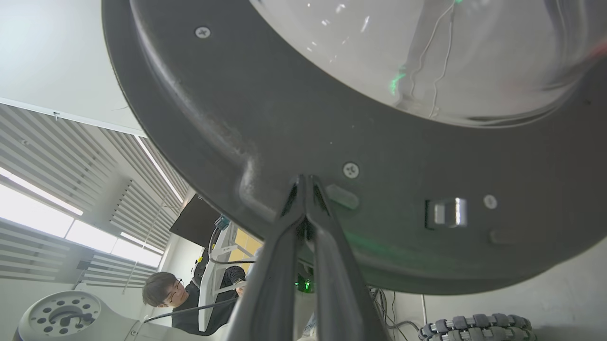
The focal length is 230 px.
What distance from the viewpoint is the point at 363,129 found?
0.523ft

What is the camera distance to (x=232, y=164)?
0.451 feet

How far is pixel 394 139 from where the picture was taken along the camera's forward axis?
0.529ft

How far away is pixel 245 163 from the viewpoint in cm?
13.7

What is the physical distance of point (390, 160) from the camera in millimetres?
155

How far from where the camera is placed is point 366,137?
0.518 feet
